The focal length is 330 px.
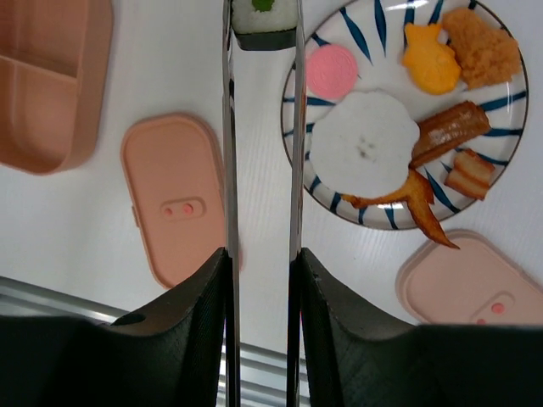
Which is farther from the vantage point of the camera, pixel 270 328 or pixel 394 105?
pixel 270 328

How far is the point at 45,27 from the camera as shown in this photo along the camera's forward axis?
31.5cm

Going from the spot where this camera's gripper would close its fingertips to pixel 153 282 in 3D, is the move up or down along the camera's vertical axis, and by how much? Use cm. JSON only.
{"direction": "down", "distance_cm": 6.5}

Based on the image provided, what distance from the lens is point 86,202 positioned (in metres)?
0.356

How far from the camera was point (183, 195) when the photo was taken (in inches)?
13.09

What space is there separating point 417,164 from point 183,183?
218 mm

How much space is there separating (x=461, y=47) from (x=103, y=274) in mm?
414

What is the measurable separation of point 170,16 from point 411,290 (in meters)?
0.349

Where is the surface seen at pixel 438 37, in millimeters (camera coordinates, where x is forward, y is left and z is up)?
(270, -137, 139)

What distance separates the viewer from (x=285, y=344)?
1.209ft

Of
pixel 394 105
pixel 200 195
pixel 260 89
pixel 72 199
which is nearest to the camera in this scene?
pixel 394 105

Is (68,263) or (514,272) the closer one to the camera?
(514,272)

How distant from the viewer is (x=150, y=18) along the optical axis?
0.305 metres

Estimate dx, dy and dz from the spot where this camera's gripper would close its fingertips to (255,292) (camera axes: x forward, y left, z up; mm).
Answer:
(208, 13, -72)

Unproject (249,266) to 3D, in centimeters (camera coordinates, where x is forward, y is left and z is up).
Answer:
(35.1, 2.4, -6.4)

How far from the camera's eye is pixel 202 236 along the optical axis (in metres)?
0.340

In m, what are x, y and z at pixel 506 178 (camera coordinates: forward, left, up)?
(0.298, -0.213, 0.025)

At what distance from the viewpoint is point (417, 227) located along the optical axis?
30.0cm

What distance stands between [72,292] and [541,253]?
1.635 ft

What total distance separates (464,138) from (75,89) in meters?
0.364

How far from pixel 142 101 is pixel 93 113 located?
4.7 centimetres

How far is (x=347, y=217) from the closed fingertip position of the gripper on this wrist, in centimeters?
17.6

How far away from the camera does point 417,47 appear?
26.7cm

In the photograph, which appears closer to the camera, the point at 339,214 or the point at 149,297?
the point at 339,214

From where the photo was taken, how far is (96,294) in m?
0.384

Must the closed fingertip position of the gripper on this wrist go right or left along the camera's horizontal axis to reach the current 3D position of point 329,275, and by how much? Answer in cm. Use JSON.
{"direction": "right", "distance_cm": 2.3}

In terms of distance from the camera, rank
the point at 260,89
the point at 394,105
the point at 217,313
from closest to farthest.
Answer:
1. the point at 217,313
2. the point at 394,105
3. the point at 260,89
